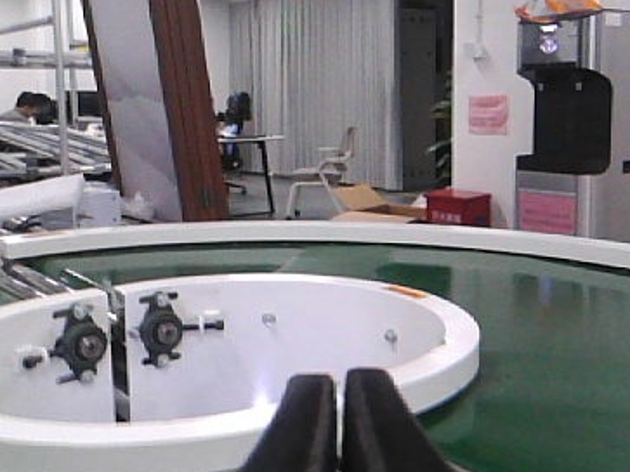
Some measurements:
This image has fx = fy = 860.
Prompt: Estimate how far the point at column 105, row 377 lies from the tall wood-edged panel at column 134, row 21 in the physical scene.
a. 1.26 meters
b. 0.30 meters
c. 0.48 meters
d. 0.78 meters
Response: a. 1.26 meters

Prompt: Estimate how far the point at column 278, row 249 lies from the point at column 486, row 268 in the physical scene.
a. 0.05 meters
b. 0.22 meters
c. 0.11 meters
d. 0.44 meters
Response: d. 0.44 meters

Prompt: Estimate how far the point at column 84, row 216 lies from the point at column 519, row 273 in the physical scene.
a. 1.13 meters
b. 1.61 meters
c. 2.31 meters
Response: a. 1.13 meters

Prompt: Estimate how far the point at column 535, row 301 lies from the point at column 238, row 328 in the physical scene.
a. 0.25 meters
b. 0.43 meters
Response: b. 0.43 meters

